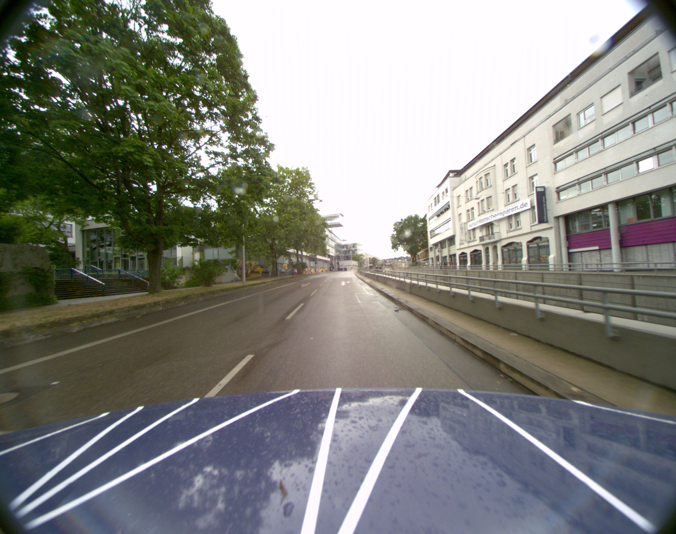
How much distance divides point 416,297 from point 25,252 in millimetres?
21092

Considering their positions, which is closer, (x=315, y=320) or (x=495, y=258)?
(x=315, y=320)

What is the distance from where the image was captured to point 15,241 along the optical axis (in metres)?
14.1

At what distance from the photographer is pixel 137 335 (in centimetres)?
651

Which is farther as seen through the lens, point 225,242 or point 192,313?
point 225,242

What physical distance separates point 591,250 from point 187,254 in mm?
44575

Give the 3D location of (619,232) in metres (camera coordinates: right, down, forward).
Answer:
(23.40, -3.10, 19.87)

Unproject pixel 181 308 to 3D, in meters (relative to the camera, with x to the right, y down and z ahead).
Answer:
(-7.36, 1.80, 11.07)

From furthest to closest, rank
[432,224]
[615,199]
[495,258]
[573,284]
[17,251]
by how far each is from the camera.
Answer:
[432,224] > [495,258] > [615,199] > [17,251] > [573,284]

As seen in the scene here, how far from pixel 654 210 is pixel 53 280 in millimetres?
46046

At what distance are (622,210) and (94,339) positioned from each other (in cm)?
3386

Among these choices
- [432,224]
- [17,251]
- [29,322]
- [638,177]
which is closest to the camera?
[29,322]

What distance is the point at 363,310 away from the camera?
8.89 m

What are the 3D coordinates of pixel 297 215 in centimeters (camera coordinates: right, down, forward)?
(-434, -565, 2469)

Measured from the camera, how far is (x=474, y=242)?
39.8 metres

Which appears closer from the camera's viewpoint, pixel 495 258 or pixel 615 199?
pixel 615 199

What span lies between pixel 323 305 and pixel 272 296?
5329 millimetres

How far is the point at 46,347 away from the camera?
576cm

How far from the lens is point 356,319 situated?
7482 millimetres

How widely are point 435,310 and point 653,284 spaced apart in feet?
27.1

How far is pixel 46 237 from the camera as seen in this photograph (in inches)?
1082

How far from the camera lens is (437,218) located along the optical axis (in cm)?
5420

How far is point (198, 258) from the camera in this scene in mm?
29939
